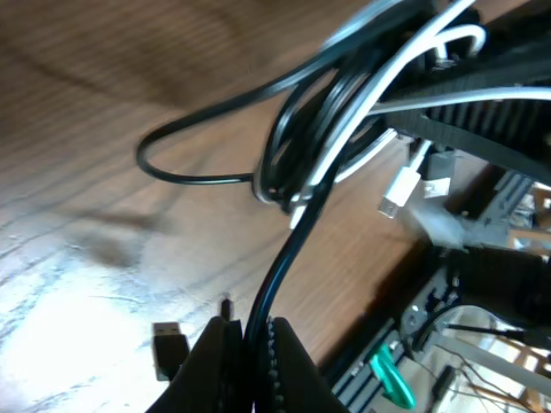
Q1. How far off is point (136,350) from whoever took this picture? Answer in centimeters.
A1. roughly 20.8 centimeters

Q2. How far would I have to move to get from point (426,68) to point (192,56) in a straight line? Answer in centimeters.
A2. roughly 12.4 centimeters

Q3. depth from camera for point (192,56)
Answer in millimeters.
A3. roughly 204 millimeters

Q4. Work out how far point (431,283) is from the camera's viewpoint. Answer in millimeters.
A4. roughly 349 millimeters

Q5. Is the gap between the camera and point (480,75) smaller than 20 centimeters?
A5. yes

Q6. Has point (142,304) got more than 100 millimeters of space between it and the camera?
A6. yes

